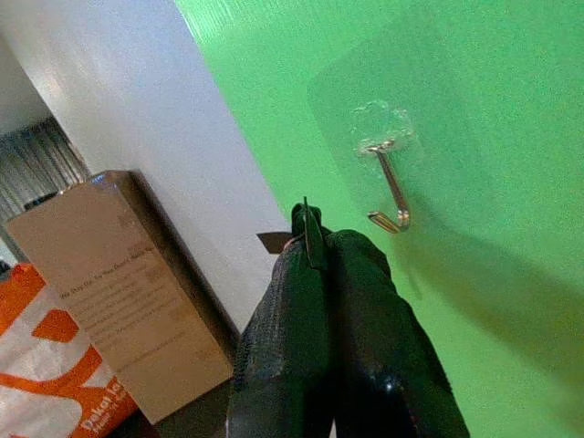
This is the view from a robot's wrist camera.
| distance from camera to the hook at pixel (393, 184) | 4 inches |
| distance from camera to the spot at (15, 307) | 23 inches |
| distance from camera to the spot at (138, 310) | 22 inches |
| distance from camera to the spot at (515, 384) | 4 inches |
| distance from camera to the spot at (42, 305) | 23 inches |
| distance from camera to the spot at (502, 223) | 4 inches |
